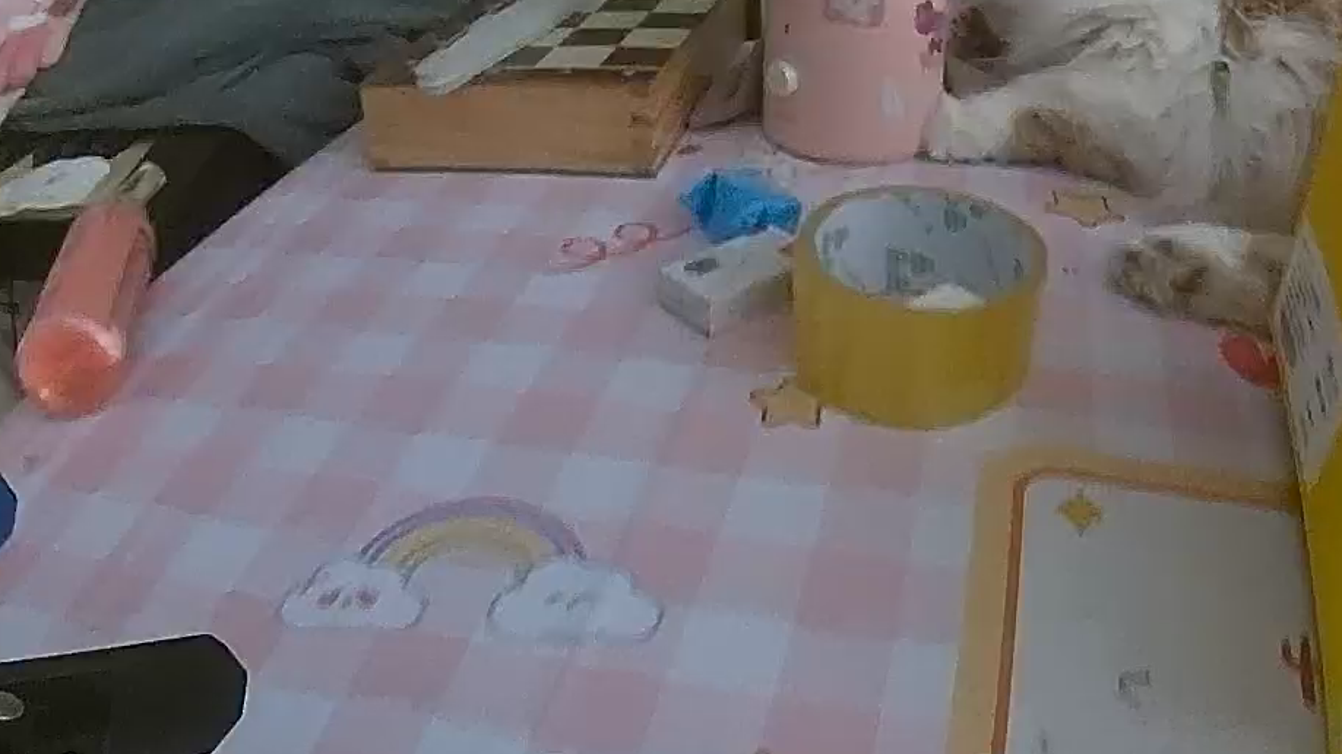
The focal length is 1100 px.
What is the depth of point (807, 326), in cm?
33.9
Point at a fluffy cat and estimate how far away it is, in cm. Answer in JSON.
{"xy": [1158, 25], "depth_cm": 44.6}
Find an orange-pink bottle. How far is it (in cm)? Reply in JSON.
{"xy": [78, 341], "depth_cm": 33.0}
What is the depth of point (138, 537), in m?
0.302
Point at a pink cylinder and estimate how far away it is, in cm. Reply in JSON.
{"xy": [857, 25], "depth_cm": 43.8}
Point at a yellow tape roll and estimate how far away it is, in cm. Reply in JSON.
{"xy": [873, 354], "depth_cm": 32.7}
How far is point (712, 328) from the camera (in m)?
0.374
